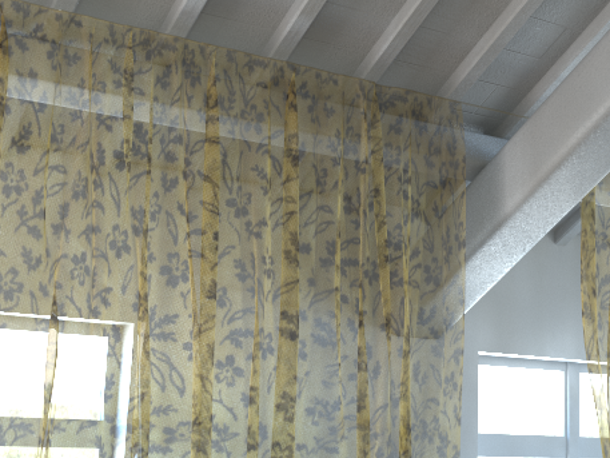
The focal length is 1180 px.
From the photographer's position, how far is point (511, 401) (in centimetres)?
622

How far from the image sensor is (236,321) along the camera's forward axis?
10003 millimetres

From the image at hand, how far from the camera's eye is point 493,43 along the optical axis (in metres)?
4.88

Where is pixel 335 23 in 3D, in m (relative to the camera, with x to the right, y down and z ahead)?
(0.12, -0.82, 4.72)

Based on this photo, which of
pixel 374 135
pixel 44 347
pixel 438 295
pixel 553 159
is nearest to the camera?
pixel 553 159

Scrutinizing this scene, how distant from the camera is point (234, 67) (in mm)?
10296

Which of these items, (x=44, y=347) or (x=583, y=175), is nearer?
(x=583, y=175)

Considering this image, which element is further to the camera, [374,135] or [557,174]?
[374,135]

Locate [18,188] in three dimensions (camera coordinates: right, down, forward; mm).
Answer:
(-2284, -325, 9882)

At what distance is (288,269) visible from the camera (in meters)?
14.5

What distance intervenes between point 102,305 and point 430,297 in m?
2.91

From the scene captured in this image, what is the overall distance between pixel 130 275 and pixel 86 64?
69.7 inches

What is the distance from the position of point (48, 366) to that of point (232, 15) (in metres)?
14.5

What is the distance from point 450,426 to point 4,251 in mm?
3888

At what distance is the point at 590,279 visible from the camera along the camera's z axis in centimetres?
1552

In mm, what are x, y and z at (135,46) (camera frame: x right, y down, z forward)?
(-1406, -1536, 10164)

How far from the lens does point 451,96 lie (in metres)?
5.12

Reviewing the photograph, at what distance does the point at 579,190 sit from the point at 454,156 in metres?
5.64

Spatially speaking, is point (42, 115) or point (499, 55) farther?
point (42, 115)

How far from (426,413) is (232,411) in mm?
1785

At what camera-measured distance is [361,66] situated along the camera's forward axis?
494cm

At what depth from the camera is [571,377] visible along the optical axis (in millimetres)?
6405

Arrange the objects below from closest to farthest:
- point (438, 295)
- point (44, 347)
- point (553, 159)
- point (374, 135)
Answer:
point (553, 159)
point (44, 347)
point (438, 295)
point (374, 135)
